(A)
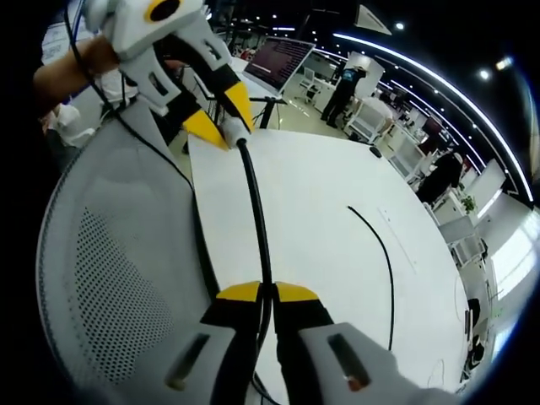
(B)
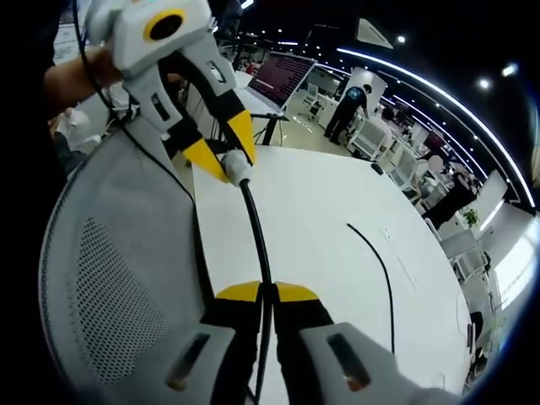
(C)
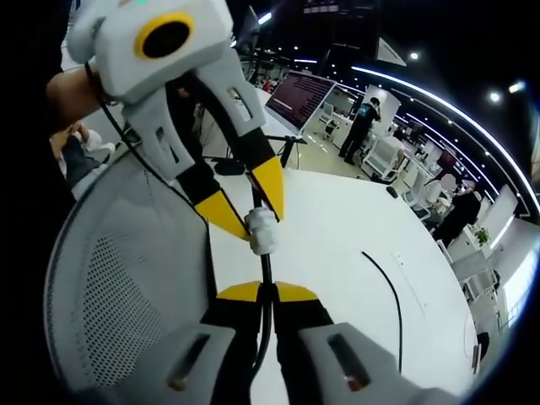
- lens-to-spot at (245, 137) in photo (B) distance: 5.5 inches
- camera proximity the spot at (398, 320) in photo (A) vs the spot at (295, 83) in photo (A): the spot at (398, 320) in photo (A)
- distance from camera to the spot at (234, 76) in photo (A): 4.7 inches
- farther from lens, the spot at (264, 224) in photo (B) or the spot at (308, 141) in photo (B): the spot at (308, 141) in photo (B)
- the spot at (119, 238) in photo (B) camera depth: 5.4 inches
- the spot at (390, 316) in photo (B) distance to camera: 12.1 inches
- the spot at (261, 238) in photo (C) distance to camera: 4.5 inches
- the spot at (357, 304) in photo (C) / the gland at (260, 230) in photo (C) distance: 14.5 inches
